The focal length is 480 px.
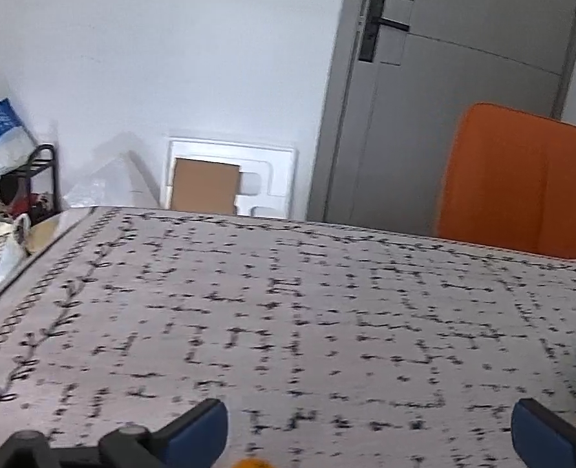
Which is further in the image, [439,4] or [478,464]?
[439,4]

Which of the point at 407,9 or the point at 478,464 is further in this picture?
the point at 407,9

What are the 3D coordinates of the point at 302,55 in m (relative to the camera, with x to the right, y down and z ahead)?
(0.034, -0.618, 1.586)

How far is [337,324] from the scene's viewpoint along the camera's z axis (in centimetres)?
34.2

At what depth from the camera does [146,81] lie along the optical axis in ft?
5.372

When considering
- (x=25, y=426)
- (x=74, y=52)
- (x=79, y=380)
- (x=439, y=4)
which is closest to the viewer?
(x=25, y=426)

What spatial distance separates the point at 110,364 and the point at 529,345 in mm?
306

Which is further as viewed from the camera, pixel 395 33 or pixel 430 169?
pixel 430 169

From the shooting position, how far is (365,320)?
350 mm

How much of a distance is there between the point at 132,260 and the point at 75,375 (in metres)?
0.155

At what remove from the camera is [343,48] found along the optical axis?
61.37 inches

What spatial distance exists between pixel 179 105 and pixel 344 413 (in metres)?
1.579

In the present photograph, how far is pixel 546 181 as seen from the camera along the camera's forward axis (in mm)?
777

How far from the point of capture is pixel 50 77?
1.630 meters

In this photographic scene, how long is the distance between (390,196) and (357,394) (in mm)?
1538

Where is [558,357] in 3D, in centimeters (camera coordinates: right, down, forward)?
(21.1, 9.4, 32.5)

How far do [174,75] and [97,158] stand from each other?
1.418ft

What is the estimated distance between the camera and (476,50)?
1.535 metres

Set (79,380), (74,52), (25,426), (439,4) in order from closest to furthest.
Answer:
(25,426) < (79,380) < (439,4) < (74,52)

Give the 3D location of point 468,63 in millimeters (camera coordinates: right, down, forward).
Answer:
(614, -624, 1557)

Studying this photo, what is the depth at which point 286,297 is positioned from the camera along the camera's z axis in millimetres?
374

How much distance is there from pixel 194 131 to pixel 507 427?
5.256ft

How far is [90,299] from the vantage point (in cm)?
34.4
